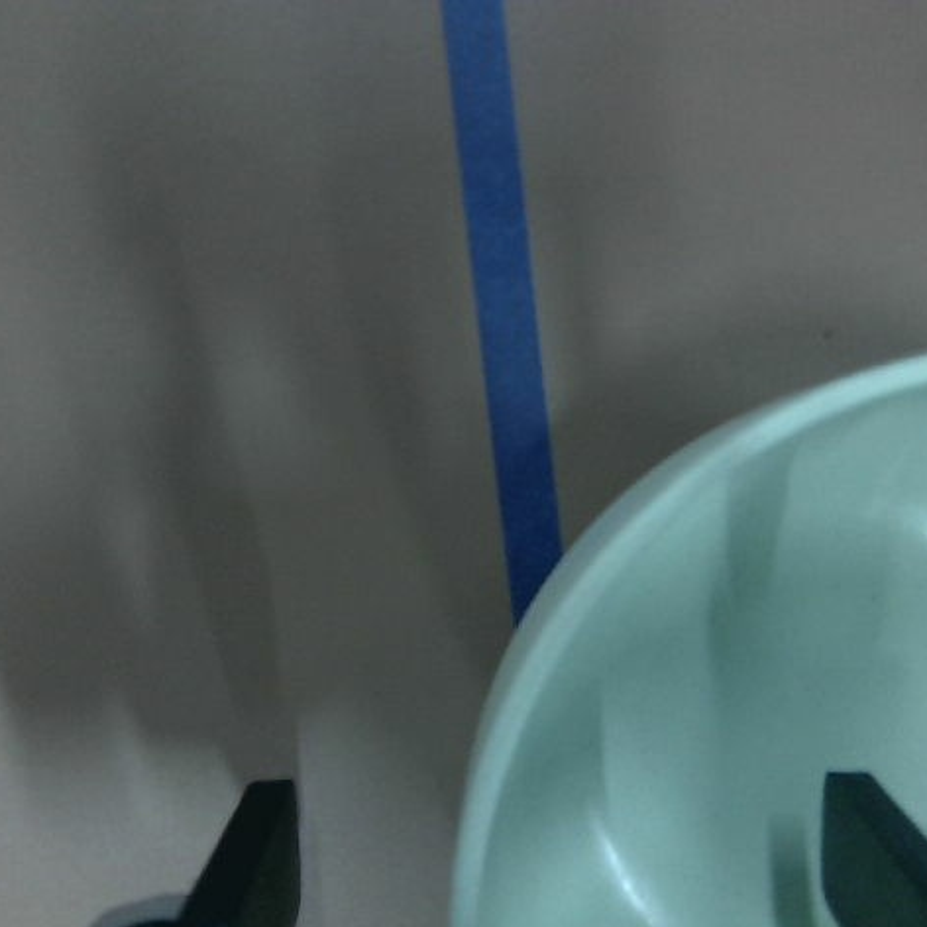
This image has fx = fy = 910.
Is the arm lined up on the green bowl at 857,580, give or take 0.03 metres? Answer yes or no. no
